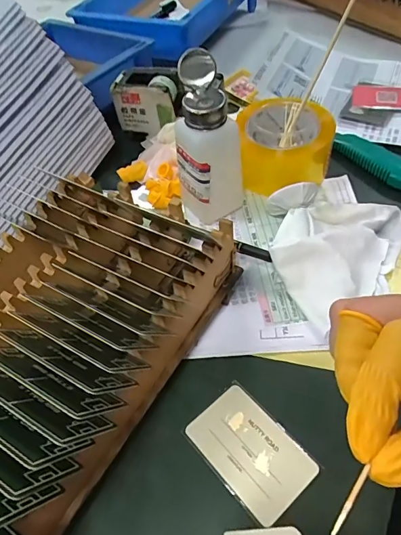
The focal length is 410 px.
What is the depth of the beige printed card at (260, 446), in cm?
29.5
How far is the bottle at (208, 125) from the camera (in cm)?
40.2
